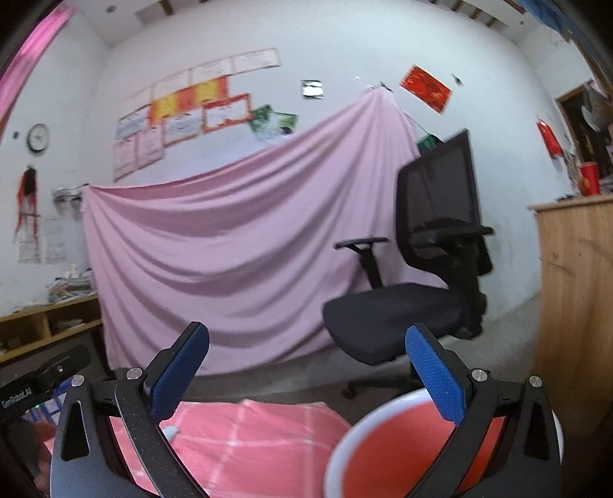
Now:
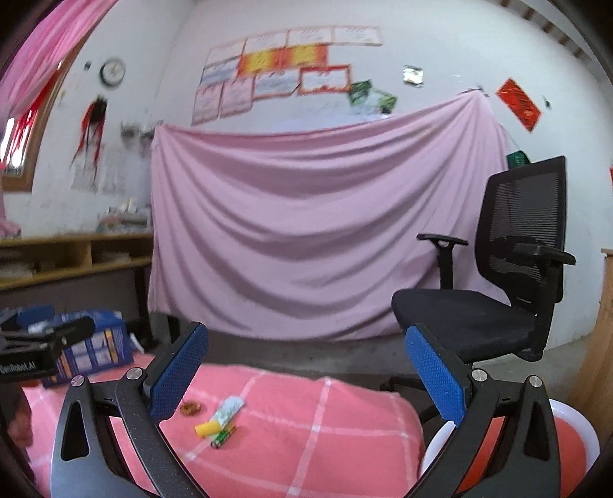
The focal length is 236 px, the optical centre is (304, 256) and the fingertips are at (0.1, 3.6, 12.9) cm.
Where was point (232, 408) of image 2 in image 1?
[169, 435]
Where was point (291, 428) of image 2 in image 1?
[212, 445]
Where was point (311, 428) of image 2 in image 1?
[228, 443]
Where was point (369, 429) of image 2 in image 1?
[276, 439]
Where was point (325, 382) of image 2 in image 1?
[243, 403]
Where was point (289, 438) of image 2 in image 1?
[210, 453]
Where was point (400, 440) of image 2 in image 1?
[301, 447]
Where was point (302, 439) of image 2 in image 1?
[220, 453]
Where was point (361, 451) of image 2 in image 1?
[266, 458]
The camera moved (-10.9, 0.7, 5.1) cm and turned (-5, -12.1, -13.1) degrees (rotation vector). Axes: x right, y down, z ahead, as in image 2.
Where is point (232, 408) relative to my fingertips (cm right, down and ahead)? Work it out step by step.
Same point in image 1: (169, 435)
Lens distortion: too large to triangulate
Depth ≈ 23.8 cm
Right of the camera ≈ -8.8 cm
Down from the camera ≈ 18.8 cm
Offset = (right, down, depth) - fingertips = (-8.8, 18.8, 23.8) - (0.1, 3.6, 12.9) = (-8.9, 15.2, 10.9) cm
Is that point where the fingertips would close? no
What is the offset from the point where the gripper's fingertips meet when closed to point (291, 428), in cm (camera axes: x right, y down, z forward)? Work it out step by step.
Same point in image 1: (212, 445)
Lens distortion: too large to triangulate
Depth ≈ 21.4 cm
Right of the camera ≈ -1.5 cm
Down from the camera ≈ 19.5 cm
Offset = (right, down, depth) - fingertips = (-1.5, 19.5, 21.4) - (0.1, 3.6, 12.9) = (-1.6, 15.9, 8.5) cm
Is that point where the fingertips would close? no
